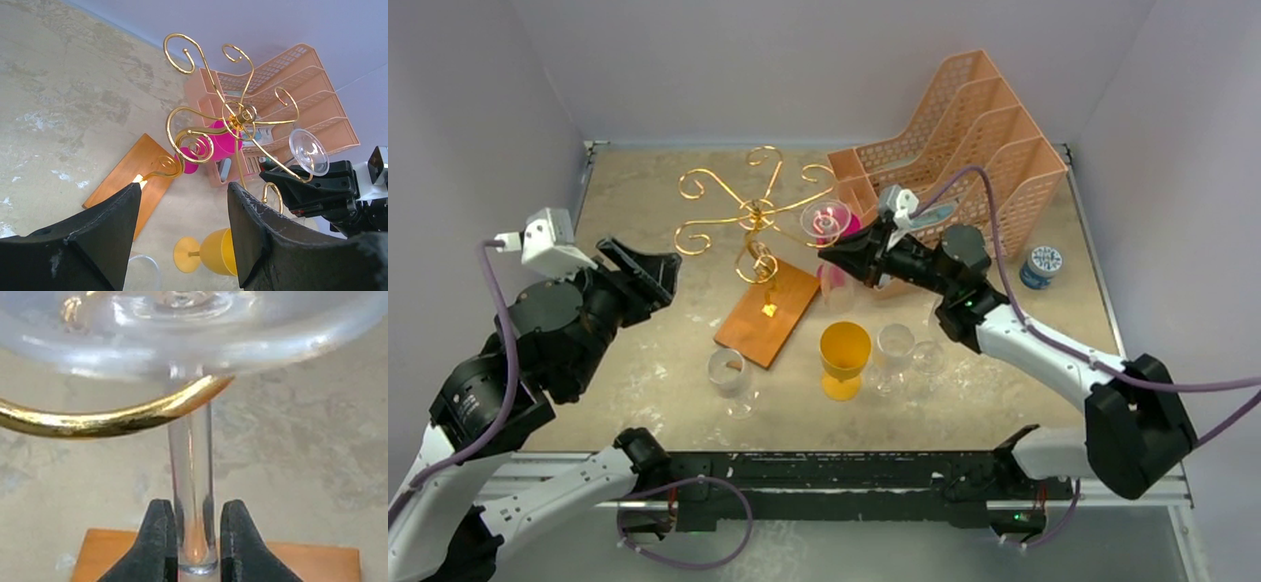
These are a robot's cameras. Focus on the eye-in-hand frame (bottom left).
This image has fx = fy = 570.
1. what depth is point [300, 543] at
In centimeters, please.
42.7 centimeters
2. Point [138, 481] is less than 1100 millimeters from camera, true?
Yes
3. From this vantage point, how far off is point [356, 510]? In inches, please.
18.6 inches
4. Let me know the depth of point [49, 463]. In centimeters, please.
53.8 centimeters
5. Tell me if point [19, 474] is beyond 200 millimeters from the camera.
Yes
